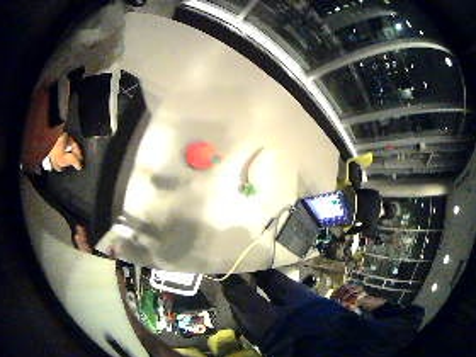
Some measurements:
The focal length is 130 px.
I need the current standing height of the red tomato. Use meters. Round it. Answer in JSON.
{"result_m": 0.07}
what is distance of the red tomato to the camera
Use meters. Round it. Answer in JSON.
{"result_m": 0.33}
